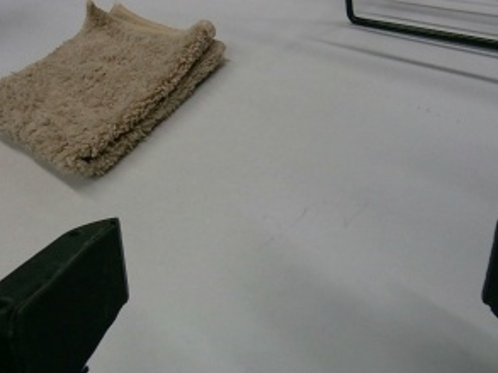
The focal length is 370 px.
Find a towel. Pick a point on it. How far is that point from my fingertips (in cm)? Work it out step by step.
Where the fingertips would meet: at (298, 225), depth ≈ 11.2 cm
Towel: at (101, 91), depth ≈ 22.9 cm
Forward = object depth - fingertip depth = 22.9 - 11.2 = 11.7 cm
Right of the fingertips ≈ -11.4 cm
Down from the fingertips ≈ -7.7 cm
Distance = √(forward² + right² + down²) = √(11.7² + (-11.4)² + (-7.7)²) = 18.1 cm
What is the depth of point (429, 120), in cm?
17.5
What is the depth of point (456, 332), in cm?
11.7
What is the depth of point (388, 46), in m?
0.217
